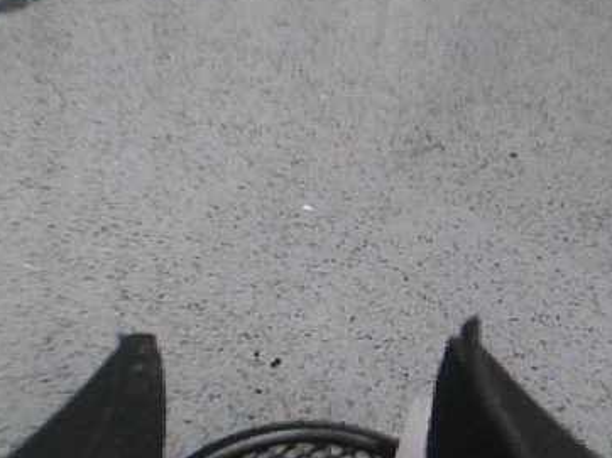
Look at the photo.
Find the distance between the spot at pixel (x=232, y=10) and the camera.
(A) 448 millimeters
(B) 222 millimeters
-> (A) 448 millimeters
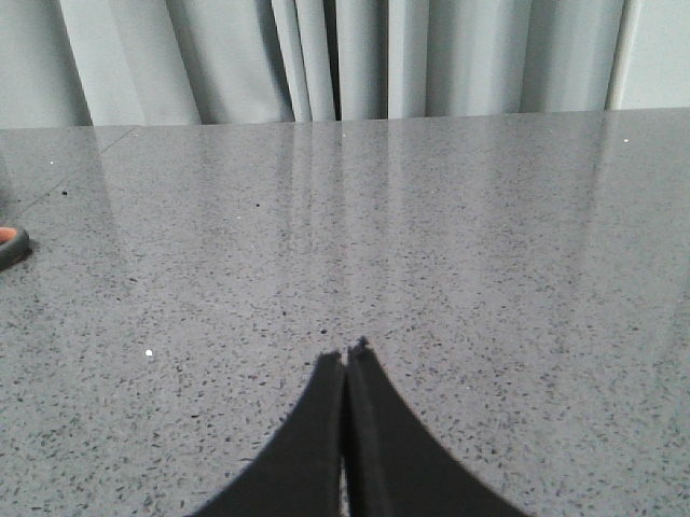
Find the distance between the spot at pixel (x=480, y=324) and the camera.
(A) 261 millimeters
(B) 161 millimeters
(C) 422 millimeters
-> (A) 261 millimeters
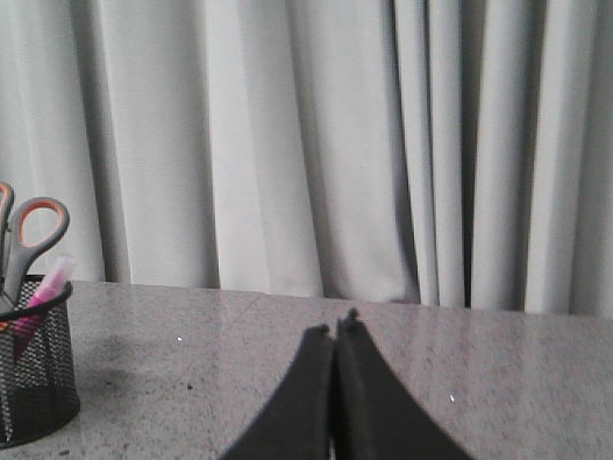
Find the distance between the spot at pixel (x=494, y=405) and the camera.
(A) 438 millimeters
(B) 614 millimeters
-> (A) 438 millimeters
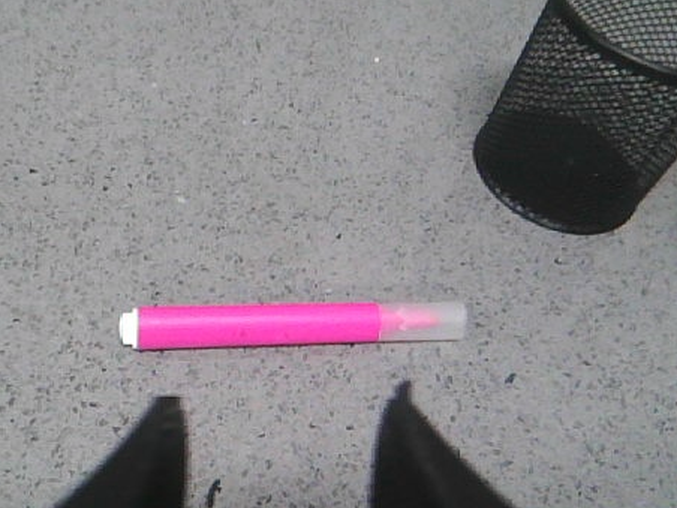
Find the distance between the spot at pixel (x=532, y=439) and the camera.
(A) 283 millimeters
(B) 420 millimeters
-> (A) 283 millimeters
